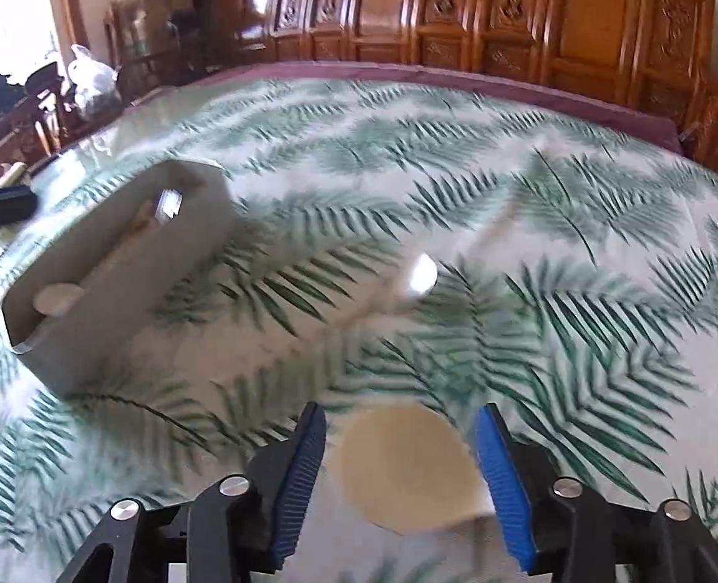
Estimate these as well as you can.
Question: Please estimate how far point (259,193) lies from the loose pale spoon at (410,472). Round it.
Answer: I get 11 inches.

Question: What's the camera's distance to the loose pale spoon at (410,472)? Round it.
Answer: Roughly 5 inches from the viewpoint.

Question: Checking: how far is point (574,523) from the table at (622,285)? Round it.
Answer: About 8 inches.

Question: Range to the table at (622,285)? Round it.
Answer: 8 inches or so.

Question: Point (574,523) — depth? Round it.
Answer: Estimated at 2 inches.

